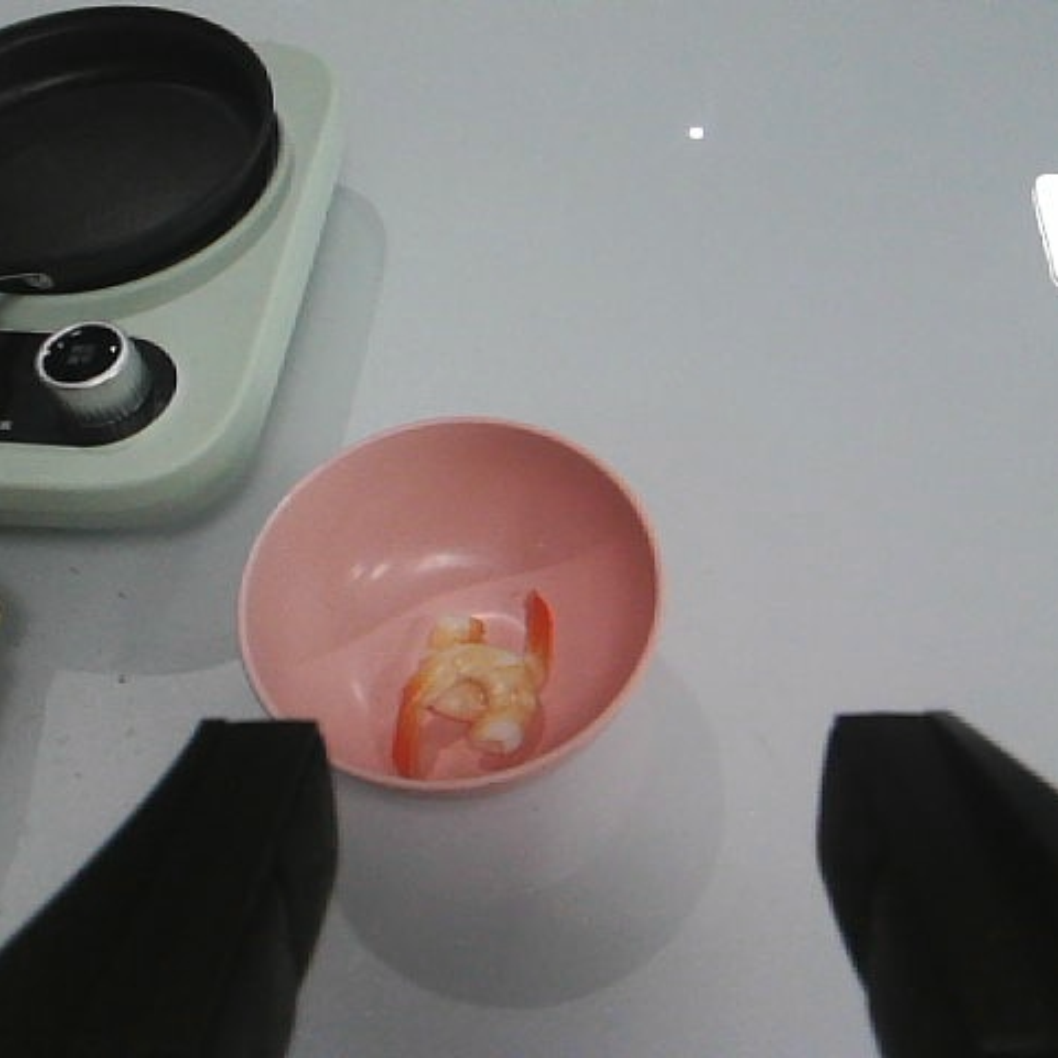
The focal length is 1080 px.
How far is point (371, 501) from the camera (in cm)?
38.3
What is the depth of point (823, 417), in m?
0.454
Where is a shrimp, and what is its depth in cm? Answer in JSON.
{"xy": [479, 684], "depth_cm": 36.7}
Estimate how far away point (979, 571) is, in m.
0.410
